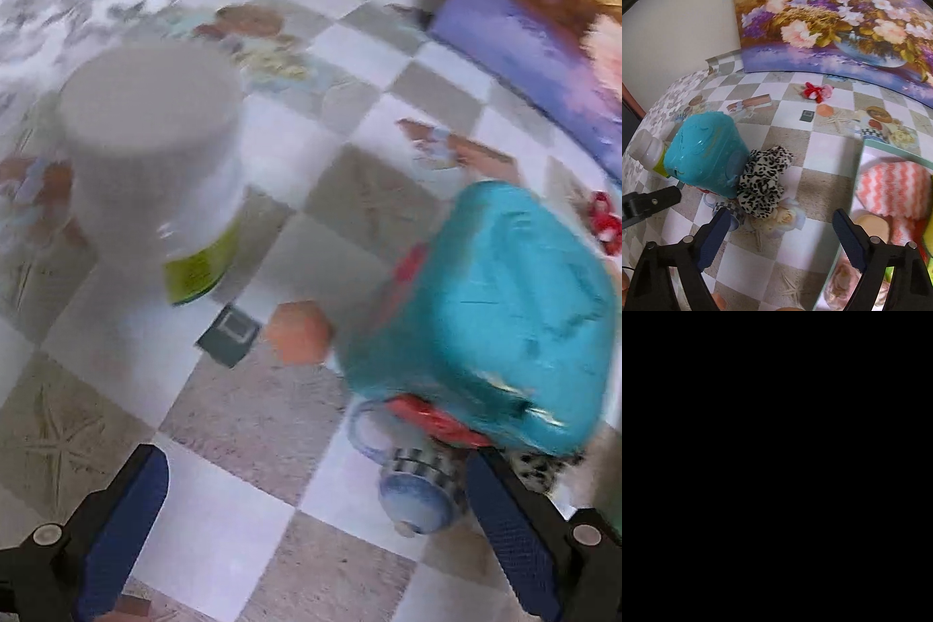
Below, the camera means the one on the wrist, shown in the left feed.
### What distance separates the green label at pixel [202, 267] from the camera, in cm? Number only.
13.9

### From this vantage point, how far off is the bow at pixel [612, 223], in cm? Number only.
24.3

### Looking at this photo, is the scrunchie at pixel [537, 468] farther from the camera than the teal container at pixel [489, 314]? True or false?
True.

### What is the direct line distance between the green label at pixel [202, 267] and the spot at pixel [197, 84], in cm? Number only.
6.6

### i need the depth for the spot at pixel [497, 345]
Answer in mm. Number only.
106

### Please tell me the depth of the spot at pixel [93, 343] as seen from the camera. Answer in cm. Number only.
16.1

